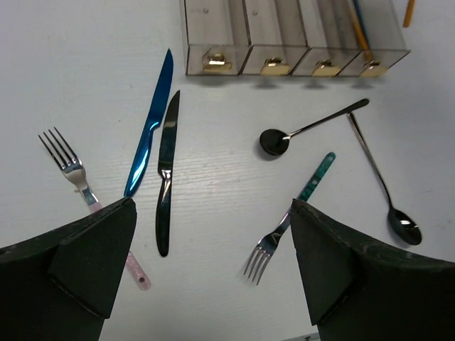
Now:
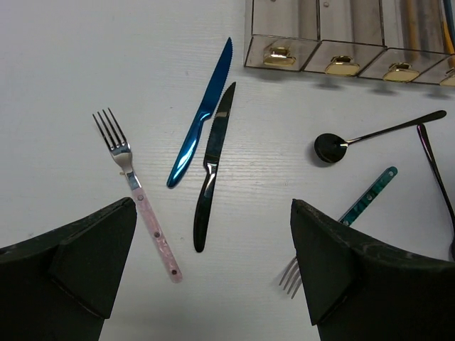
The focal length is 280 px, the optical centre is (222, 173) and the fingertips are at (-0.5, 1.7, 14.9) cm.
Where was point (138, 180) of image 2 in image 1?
[94, 195]
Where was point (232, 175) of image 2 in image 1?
[187, 179]
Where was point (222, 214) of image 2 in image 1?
[182, 217]
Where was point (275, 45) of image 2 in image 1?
[211, 53]
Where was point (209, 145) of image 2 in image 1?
[161, 153]
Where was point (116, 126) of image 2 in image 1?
[65, 144]
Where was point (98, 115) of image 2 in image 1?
[44, 135]
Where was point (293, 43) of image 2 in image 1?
[228, 50]
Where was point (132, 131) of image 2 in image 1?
[82, 147]
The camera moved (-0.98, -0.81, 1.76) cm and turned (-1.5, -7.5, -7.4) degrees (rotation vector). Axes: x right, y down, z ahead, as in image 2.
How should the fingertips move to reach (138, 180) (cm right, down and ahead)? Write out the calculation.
In image 1: (94, 195)
Lens distortion: small
Corrected for the turn = (94, 195) rotated by (1.5, 7.5, 7.4) degrees = (135, 173)
Shift in y = 173 - 180 = -7 px, too small to triangulate
Estimated depth: about 33.1 cm
Right of the camera = (x - centre x) * depth / focal length = (138 - 222) * 33.1 / 280 = -9.9 cm
Down from the camera = (y - centre y) * depth / focal length = (180 - 173) * 33.1 / 280 = 0.8 cm
Offset = (right, down, depth) - fingertips = (-9.9, 0.8, 33.1) - (-0.5, 1.7, 14.9) = (-9.4, -0.9, 18.2) cm
Is that point where the fingertips would close? no
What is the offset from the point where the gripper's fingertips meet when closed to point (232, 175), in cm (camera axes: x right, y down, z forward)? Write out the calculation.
In image 1: (187, 179)
Lens distortion: small
Corrected for the turn = (187, 179) rotated by (1.5, 7.5, 7.4) degrees = (224, 169)
Shift in x = 224 - 232 = -8 px, too small to triangulate
Estimated depth: about 34.4 cm
Right of the camera = (x - centre x) * depth / focal length = (232 - 222) * 34.4 / 280 = 1.2 cm
Down from the camera = (y - centre y) * depth / focal length = (175 - 173) * 34.4 / 280 = 0.2 cm
Offset = (right, down, depth) - fingertips = (1.2, 0.2, 34.4) - (-0.5, 1.7, 14.9) = (1.7, -1.5, 19.5) cm
Is that point where the fingertips would close? no
